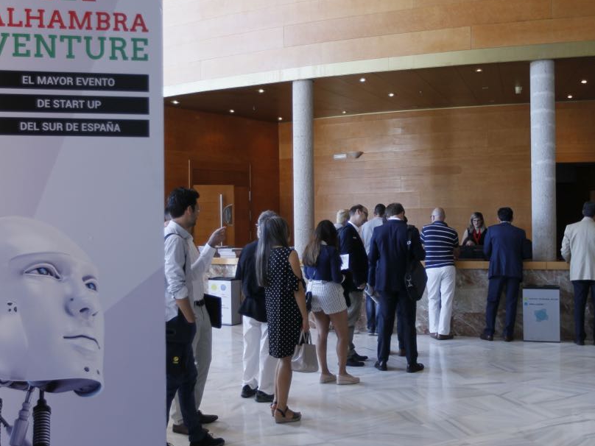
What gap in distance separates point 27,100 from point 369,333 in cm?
757

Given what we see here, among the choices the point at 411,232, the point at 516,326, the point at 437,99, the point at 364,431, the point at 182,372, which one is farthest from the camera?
the point at 437,99

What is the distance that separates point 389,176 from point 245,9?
17.6 feet

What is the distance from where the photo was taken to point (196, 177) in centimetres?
1434

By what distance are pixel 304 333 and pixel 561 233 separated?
34.6 ft

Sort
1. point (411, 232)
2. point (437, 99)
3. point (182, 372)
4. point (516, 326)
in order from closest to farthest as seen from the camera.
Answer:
point (182, 372) → point (411, 232) → point (516, 326) → point (437, 99)

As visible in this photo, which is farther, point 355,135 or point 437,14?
point 355,135

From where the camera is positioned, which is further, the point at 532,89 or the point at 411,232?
the point at 532,89

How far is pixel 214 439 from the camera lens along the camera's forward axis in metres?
4.67

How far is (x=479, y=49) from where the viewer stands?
29.5 ft

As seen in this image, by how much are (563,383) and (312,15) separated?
640cm

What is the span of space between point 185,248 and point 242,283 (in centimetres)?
143

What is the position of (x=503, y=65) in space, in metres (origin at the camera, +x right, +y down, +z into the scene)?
(3.02, -2.31, 9.44)

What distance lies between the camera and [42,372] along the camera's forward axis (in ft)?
7.43

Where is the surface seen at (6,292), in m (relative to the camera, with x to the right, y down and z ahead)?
(-0.99, 0.24, 2.22)

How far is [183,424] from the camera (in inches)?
199

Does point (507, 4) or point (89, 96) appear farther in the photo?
point (507, 4)

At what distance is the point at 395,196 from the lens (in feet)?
46.5

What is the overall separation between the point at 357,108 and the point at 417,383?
828 cm

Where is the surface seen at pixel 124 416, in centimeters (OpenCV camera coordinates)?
(-63, 71, 237)

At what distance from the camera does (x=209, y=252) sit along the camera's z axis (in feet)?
15.4

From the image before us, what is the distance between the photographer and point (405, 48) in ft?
30.8

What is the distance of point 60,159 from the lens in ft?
7.52
